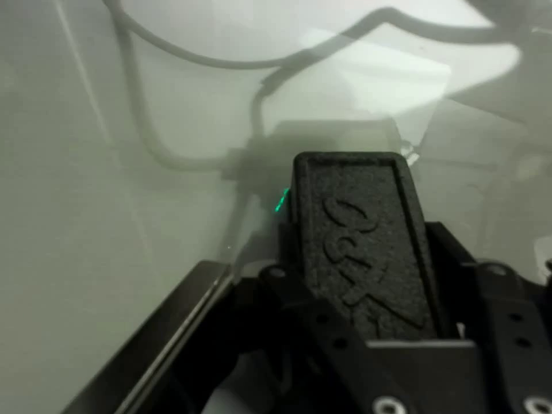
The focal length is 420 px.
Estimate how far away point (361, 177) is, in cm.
17.1
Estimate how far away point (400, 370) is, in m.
0.09
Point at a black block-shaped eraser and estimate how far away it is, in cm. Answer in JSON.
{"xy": [362, 198], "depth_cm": 16.4}
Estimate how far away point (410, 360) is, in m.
0.09
